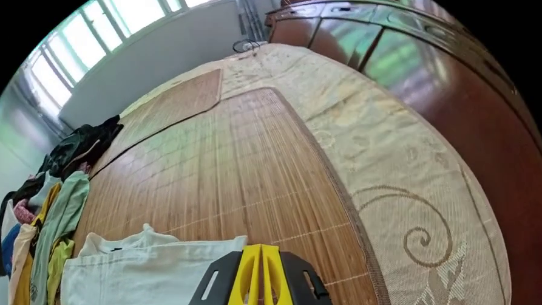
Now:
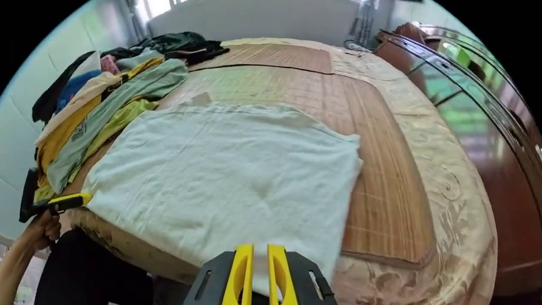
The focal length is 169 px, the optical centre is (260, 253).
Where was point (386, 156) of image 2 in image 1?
[304, 242]
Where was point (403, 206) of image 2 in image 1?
out of view
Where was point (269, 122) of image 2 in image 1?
[141, 271]
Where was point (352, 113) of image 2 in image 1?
[243, 171]
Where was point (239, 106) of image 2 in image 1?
[118, 243]
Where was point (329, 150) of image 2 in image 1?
hidden
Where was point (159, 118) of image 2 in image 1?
[75, 273]
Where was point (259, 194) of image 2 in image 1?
out of view
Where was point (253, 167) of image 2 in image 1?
out of view
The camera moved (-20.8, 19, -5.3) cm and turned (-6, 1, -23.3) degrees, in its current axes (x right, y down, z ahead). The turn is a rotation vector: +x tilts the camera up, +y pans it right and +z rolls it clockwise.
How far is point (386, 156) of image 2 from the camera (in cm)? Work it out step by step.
Same point in image 1: (304, 242)
Lens distortion: too large to triangulate
Depth by eye ≈ 26.0 cm
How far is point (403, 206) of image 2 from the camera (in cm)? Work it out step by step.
Same point in image 1: out of view, so can't triangulate
Depth by eye ≈ 22.4 cm
